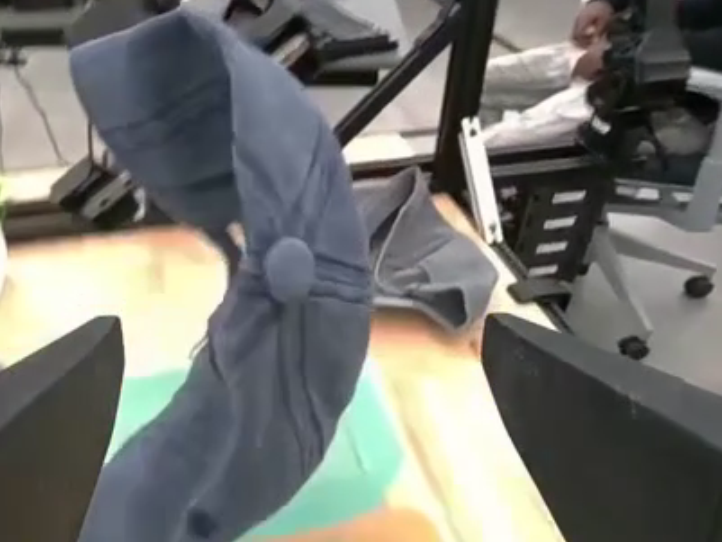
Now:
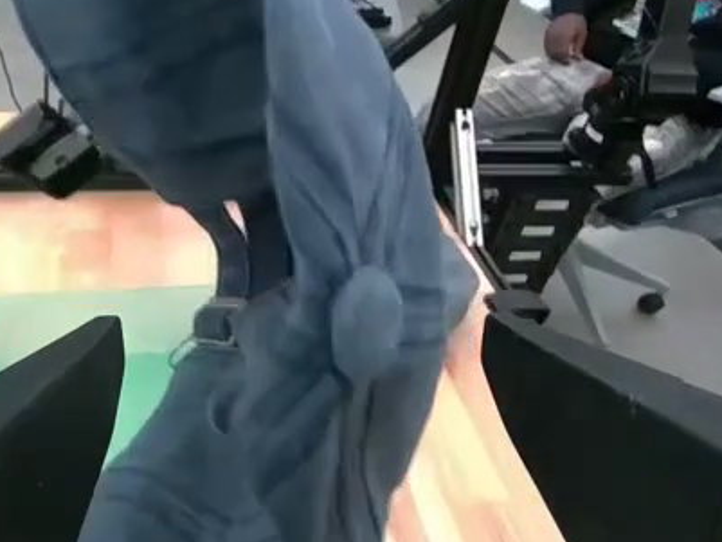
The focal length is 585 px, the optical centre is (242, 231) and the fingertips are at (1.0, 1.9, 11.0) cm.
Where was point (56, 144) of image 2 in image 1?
[102, 190]
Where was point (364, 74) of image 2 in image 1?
[295, 124]
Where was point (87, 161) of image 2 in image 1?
[127, 201]
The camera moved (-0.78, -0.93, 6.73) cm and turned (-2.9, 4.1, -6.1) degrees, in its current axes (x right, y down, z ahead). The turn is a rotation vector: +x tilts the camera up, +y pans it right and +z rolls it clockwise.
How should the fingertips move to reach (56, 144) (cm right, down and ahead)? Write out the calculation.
In image 1: (102, 190)
Lens distortion: small
Without the rotation = (102, 190) rotated by (2.9, -4.1, 6.1) degrees = (63, 142)
Parallax in x = 63 - 56 = 7 px, too small to triangulate
Depth by eye ~ 29.5 cm
Right of the camera = (x - centre x) * depth / focal length = (56 - 242) * 29.5 / 585 = -9.4 cm
Down from the camera = (y - centre y) * depth / focal length = (144 - 231) * 29.5 / 585 = -4.4 cm
From the fingertips = (right, down, depth) - fingertips = (-9.4, -4.4, 29.5) - (1.0, 1.9, 11.0) = (-10.4, -6.3, 18.5) cm
Would closing now pinch that exact spot? no
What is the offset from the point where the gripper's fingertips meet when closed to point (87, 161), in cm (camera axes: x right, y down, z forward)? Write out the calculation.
In image 1: (127, 201)
Lens distortion: small
Without the rotation = (127, 201) rotated by (2.9, -4.1, 6.1) degrees = (88, 156)
Parallax in y = 156 - 161 = -5 px, too small to triangulate
Depth by eye ~ 30.9 cm
Right of the camera = (x - centre x) * depth / focal length = (87 - 242) * 30.9 / 585 = -8.2 cm
Down from the camera = (y - centre y) * depth / focal length = (161 - 231) * 30.9 / 585 = -3.7 cm
From the fingertips = (right, down, depth) - fingertips = (-8.2, -3.7, 30.9) - (1.0, 1.9, 11.0) = (-9.2, -5.6, 19.9) cm
Would closing now pinch that exact spot? no
